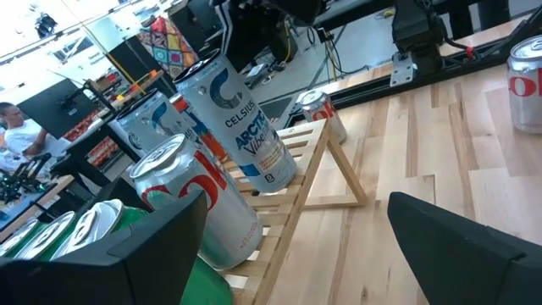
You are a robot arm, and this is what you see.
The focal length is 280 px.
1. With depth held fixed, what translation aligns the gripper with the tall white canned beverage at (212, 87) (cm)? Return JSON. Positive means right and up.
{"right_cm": -6.2, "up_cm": 3.0}
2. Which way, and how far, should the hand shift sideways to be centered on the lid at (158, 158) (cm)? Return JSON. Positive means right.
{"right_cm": -10.3}
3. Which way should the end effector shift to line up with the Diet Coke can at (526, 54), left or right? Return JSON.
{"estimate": "right"}
